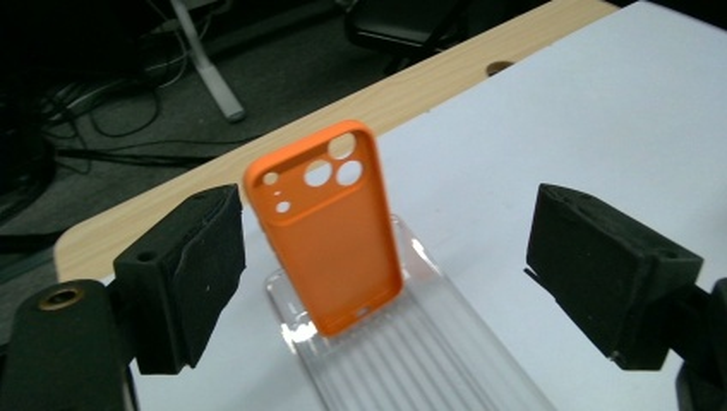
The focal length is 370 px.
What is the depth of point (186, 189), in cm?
39.7
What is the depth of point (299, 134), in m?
0.436
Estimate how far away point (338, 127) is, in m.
0.194
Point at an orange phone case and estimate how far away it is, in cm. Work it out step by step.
Pixel: (306, 184)
Opposite edges: (278, 256), (386, 202)
Span in pixels = sqrt((386 - 278)^2 + (256 - 202)^2) = 121 px
Real span ≈ 7.3 cm
Distance = focal length * real span / span in pixels = 370 * 7.3 / 121 = 22.3 cm
